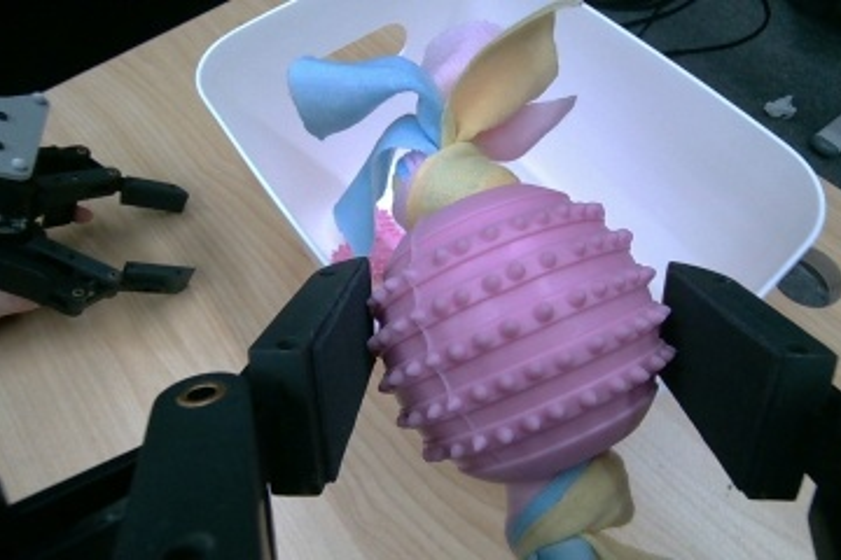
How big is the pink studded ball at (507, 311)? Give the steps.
Real size ≈ 4.8 cm
Edge pixels: (453, 203), (582, 459)
Size in pixels = √((582 - 453)² + (459 - 203)²) = 287 px
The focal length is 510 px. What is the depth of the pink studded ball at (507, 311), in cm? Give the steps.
Distance from the camera = focal length × real size / size in pixels = 510 × 4.8 / 287 = 8.5 cm
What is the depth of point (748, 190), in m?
0.237
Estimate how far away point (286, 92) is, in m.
0.294
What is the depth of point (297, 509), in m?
0.287
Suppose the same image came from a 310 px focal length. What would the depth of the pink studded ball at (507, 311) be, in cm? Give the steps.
Distance from the camera = focal length × real size / size in pixels = 310 × 4.8 / 287 = 5.2 cm
